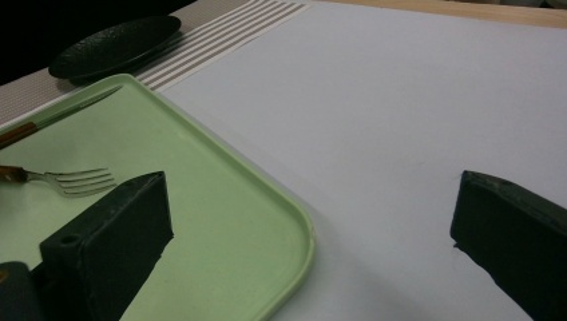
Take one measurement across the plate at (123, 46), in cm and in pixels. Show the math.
Physical span: about 19.4 cm
Opposite edges: (49, 74), (179, 27)
Apparent span = sqrt((179 - 49)^2 + (74 - 27)^2) = 138 px
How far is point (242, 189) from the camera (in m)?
0.206
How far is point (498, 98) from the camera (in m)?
0.225
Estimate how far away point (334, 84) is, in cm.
28.3
